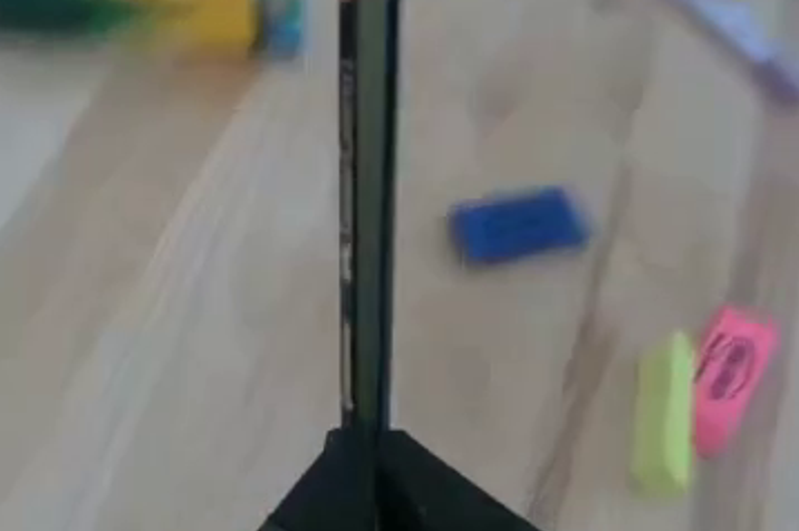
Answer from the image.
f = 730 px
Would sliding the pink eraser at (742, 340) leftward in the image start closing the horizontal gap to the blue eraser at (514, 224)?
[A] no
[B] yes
[B]

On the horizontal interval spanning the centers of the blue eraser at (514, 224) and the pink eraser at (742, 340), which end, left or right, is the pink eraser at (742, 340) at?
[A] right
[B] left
[A]

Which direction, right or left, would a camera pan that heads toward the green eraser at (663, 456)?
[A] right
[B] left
[A]

